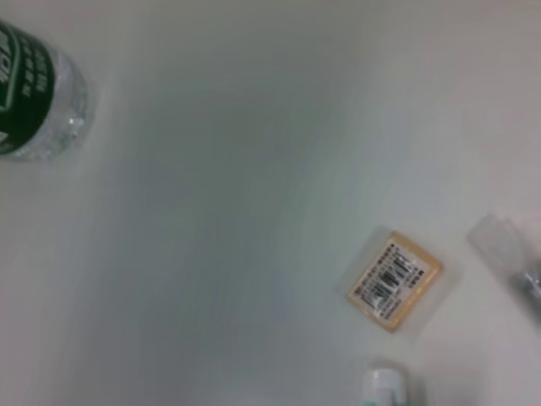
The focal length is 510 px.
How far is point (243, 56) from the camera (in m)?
0.232
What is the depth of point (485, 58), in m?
0.199
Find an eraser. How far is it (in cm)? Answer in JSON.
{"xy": [393, 280], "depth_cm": 18.9}
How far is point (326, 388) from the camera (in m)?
0.204
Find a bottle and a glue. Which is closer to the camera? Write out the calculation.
Bottle: at (34, 94), depth ≈ 21.9 cm
Glue: at (499, 238), depth ≈ 19.0 cm
Depths: 19.0 < 21.9
Closer: glue
